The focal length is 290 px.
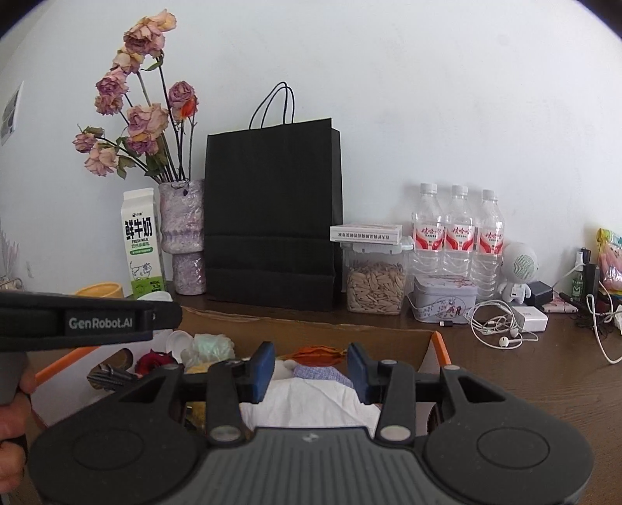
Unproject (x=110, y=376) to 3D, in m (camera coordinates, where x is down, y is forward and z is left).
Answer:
(0.082, 0.195, 0.174)

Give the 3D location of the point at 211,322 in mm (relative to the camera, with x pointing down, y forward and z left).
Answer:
(49, 322, 117)

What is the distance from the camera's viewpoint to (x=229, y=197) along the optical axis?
1.638ft

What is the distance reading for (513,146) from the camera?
1.426 feet

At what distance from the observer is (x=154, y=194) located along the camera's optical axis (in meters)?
0.52

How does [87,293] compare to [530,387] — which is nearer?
[530,387]

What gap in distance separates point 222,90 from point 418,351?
0.66 m

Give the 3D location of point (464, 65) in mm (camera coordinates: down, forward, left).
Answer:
(-444, 408, -314)

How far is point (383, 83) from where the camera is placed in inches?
18.35

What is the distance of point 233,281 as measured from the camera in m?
0.54

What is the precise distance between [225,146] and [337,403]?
483mm

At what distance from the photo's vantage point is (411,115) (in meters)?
0.47

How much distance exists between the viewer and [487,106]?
425mm

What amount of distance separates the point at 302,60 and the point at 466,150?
1.270 feet

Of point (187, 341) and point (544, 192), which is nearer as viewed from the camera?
point (187, 341)

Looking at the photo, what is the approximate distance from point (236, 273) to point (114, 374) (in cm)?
34.6

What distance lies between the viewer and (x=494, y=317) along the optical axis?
1.369ft

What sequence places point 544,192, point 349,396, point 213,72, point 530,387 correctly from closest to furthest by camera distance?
1. point 349,396
2. point 530,387
3. point 544,192
4. point 213,72

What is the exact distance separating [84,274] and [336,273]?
947 millimetres

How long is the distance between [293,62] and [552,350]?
72.4 centimetres

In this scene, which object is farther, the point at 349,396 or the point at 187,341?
the point at 187,341

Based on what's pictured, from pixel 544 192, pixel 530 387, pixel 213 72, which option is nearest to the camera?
pixel 530 387

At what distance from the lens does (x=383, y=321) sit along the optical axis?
46.0 cm
